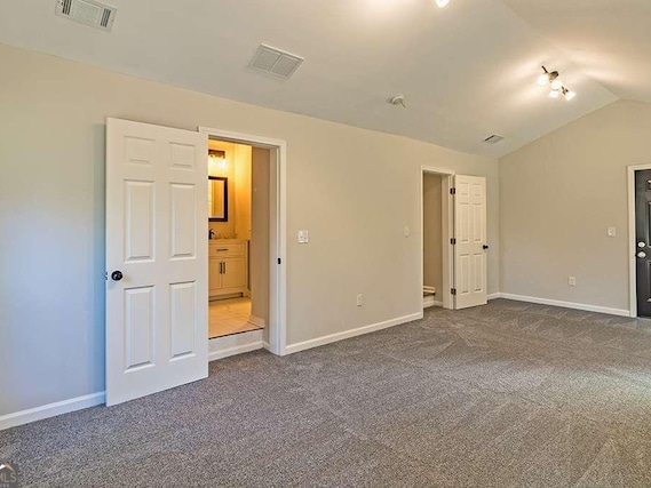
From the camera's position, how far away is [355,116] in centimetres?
412

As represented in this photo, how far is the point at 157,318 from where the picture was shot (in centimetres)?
287

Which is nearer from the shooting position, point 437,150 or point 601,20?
point 601,20

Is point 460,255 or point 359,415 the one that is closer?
point 359,415

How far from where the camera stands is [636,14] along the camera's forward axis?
2778mm

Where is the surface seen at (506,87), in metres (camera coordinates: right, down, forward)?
(2.06, -1.79, 4.40)

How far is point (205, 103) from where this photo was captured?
3189 millimetres

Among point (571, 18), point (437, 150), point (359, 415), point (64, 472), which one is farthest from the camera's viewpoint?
point (437, 150)

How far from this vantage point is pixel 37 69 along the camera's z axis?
2.42 meters

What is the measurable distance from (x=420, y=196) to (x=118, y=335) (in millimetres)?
3958

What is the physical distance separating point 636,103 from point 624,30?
110 inches

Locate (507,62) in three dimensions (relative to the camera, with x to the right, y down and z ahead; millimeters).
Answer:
(1833, -1839, 3889)

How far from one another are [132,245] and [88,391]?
43.0 inches

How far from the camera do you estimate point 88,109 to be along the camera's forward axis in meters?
2.62

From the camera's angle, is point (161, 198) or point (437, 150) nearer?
point (161, 198)

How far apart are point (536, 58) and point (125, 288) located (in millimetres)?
4424

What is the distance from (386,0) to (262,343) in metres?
3.23

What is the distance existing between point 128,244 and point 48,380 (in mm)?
1048

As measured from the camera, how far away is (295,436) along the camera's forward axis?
2294 mm

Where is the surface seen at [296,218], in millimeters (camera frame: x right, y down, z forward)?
(-296, -257, 3841)

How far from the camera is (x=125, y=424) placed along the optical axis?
94.4 inches

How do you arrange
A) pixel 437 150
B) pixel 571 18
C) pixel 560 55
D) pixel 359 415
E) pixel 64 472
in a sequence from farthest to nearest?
1. pixel 437 150
2. pixel 560 55
3. pixel 571 18
4. pixel 359 415
5. pixel 64 472

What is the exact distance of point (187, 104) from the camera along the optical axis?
122 inches
